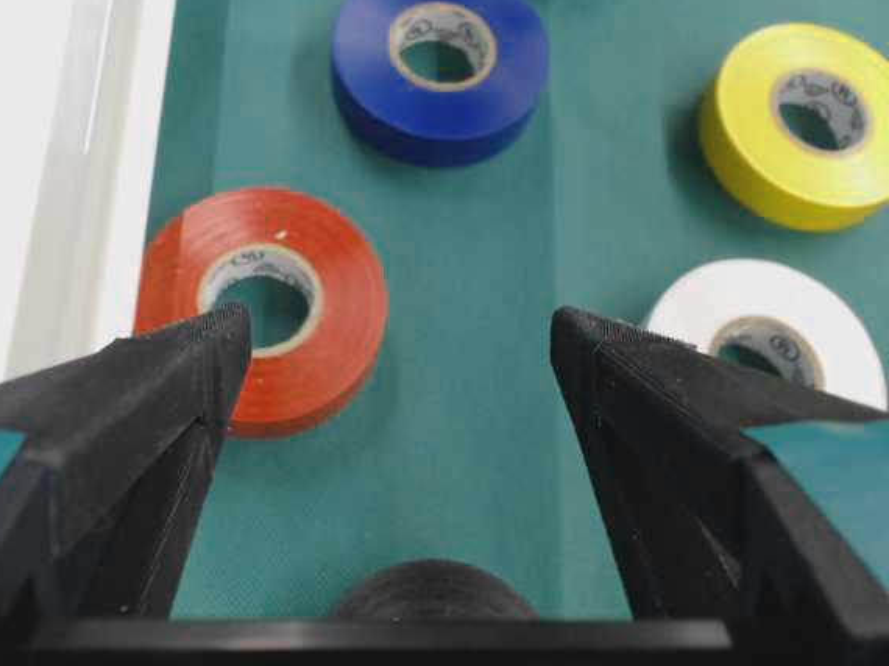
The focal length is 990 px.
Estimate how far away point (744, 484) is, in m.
0.09
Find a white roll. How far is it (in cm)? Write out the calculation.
Location: (766, 308)
Opposite edges: (767, 359), (796, 270)
Span in the image = sqrt((796 - 767)^2 + (359 - 270)^2) = 94 px
Actual span ≈ 3.0 cm
Distance from the camera = focal length * actual span / span in the image = 990 * 3.0 / 94 = 31.6 cm
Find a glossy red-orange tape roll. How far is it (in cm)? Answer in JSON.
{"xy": [284, 236], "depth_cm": 30.0}
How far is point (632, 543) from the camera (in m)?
0.13
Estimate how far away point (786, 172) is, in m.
0.33
